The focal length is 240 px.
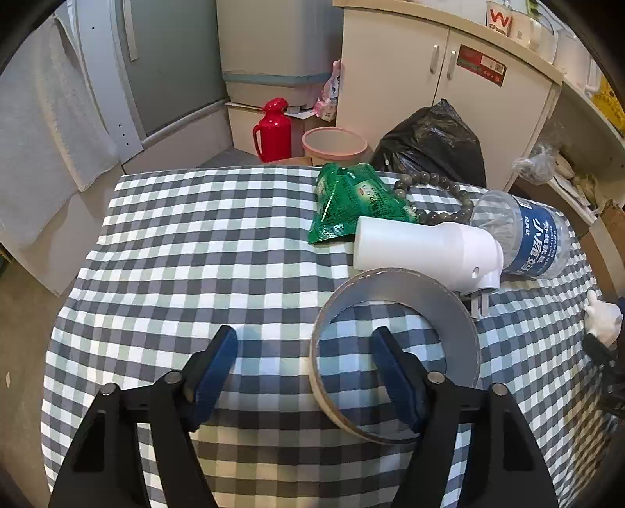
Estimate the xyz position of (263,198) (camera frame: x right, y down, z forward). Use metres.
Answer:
(-0.030, -0.052, 0.172)

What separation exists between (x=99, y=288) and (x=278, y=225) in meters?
0.144

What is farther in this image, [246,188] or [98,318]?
[246,188]

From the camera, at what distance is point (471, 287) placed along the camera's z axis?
11.8cm

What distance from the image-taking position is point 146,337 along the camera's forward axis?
116 millimetres

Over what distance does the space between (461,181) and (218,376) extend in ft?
2.410

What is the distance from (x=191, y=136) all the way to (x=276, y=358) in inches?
46.16

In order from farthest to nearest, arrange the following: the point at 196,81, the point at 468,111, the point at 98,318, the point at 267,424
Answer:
1. the point at 196,81
2. the point at 468,111
3. the point at 98,318
4. the point at 267,424

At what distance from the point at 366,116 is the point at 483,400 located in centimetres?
91.1

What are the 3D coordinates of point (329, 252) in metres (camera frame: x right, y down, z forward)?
(0.016, -0.010, 0.152)

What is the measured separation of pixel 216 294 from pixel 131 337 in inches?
2.47

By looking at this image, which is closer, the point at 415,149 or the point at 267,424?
the point at 267,424

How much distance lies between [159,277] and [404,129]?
735 mm

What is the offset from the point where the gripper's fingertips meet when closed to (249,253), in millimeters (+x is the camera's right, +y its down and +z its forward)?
(-34, -44, 18)

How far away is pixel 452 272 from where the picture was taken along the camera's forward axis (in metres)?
0.117

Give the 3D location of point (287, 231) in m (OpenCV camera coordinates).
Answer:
(-0.010, -0.024, 0.158)

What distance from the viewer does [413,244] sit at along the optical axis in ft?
0.396

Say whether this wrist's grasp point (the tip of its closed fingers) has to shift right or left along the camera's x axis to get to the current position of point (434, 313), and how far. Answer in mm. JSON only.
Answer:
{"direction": "right", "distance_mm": 72}

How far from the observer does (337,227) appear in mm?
150

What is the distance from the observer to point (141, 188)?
174 mm

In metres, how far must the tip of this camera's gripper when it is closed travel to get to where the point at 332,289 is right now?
0.029

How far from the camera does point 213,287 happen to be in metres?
0.136

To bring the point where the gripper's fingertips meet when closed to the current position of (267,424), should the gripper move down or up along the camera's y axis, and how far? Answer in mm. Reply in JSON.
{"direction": "down", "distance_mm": 40}

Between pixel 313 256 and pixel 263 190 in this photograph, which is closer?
pixel 313 256

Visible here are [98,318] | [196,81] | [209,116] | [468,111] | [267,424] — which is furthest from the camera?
[209,116]

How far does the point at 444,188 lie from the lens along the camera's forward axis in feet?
0.650

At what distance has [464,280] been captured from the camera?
11.7cm
